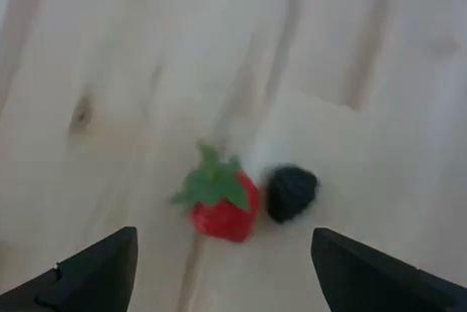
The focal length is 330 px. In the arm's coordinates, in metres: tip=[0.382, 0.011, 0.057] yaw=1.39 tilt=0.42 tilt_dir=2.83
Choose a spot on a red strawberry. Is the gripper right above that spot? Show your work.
Red strawberry: pixel (221, 204)
Where the gripper would land: (216, 233)
Offset right in the picture ≈ 0.003 m
Offset up in the picture ≈ 0.013 m
Picture right, in the arm's axes = (cos(yaw), sin(yaw)) = (cos(1.39), sin(1.39)) = (0.180, 0.984)
Picture up, in the arm's axes = (-sin(yaw), cos(yaw)) = (-0.984, 0.180)
Move = offset right * picture right + offset up * picture up = 0.003 * (0.180, 0.984) + 0.013 * (-0.984, 0.180) = (-0.012, 0.005) m
Goal = tip + move = (0.382, 0.011) + (-0.012, 0.005) = (0.370, 0.016) m
Distance to move = sqrt((-0.012)^2 + 0.005^2) = 0.013 m
Lined up (within 0.02 m)? 0.013 < 0.02, so yes
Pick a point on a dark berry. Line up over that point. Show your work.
Dark berry: pixel (291, 194)
Where the gripper would land: (216, 233)
Offset right in the picture ≈ 0.035 m
Offset up in the picture ≈ 0.016 m
Picture right, in the arm's axes = (cos(yaw), sin(yaw)) = (cos(1.39), sin(1.39)) = (0.180, 0.984)
Picture up, in the arm's axes = (-sin(yaw), cos(yaw)) = (-0.984, 0.180)
Move = offset right * picture right + offset up * picture up = 0.035 * (0.180, 0.984) + 0.016 * (-0.984, 0.180) = (-0.009, 0.037) m
Goal = tip + move = (0.382, 0.011) + (-0.009, 0.037) = (0.373, 0.048) m
Distance to move = sqrt((-0.009)^2 + 0.037^2) = 0.038 m
Lined up already (within 0.02 m)? 0.038 >= 0.02, so no
